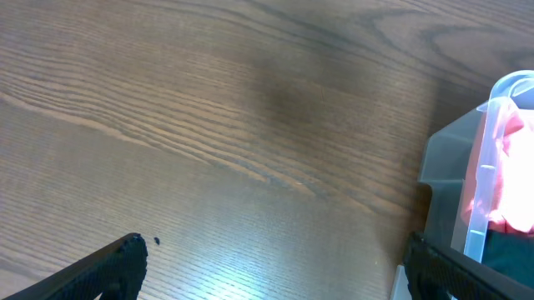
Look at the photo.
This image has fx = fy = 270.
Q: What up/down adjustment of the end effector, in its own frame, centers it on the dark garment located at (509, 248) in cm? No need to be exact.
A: down: 8 centimeters
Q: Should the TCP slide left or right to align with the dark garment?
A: right
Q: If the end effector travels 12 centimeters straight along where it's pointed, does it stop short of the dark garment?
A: no
